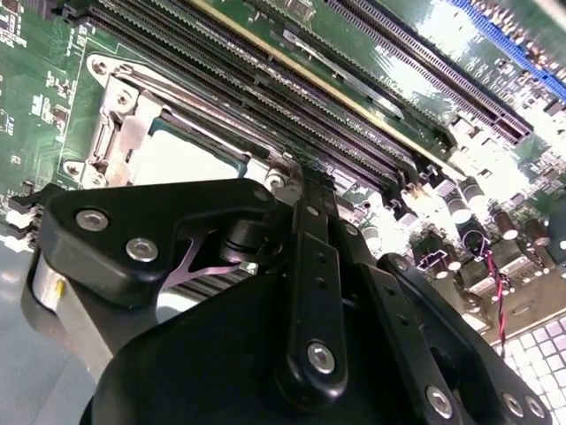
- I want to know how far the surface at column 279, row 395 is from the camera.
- 0.060 m
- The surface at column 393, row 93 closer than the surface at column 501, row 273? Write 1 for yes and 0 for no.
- 1
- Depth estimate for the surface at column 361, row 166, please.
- 0.149 m
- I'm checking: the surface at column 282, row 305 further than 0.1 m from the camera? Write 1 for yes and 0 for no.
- 0
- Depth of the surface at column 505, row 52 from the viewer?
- 0.118 m
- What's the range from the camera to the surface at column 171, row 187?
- 0.097 m
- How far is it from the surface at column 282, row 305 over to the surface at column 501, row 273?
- 0.138 m
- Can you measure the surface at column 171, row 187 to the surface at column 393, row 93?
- 0.088 m
